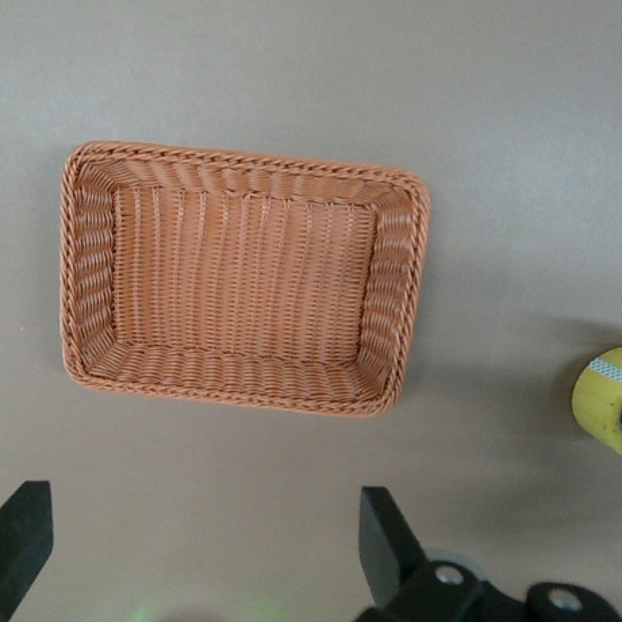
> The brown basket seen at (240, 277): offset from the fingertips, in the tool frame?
The gripper should go 1.0 cm to the right, 6.9 cm up and 40.9 cm forward.
